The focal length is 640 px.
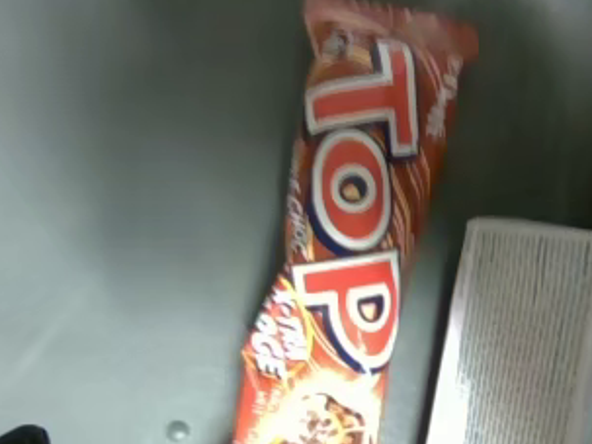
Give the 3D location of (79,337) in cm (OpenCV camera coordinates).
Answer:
(-6.6, 3.6, 20.1)

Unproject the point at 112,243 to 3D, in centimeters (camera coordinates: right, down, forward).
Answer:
(-5.6, 0.7, 20.1)

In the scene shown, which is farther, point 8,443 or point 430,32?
point 430,32

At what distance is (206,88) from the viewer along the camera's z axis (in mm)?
200

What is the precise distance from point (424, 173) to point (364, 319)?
47 millimetres

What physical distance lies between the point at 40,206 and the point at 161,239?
0.124ft

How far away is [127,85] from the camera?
201 millimetres

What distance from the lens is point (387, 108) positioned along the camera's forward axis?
18.2 centimetres

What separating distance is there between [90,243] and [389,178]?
9.4 centimetres

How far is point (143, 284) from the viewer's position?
7.90 inches

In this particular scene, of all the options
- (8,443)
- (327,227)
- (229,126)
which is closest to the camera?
(8,443)

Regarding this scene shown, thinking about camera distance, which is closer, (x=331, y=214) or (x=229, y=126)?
(x=331, y=214)

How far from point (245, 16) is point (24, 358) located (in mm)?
125

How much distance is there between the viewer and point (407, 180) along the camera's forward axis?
0.183 meters

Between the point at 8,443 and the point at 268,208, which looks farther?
the point at 268,208

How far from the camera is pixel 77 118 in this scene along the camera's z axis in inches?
7.95

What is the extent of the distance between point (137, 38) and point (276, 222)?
2.77 inches

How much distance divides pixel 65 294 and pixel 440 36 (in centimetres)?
13.9

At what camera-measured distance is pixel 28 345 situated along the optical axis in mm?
202

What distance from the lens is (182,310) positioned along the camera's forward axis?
0.200 meters

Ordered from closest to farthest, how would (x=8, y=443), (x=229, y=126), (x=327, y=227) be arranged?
(x=8, y=443) < (x=327, y=227) < (x=229, y=126)

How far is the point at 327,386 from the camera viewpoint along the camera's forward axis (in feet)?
0.602

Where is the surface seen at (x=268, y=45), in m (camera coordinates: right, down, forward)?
(-0.008, -0.054, 0.199)
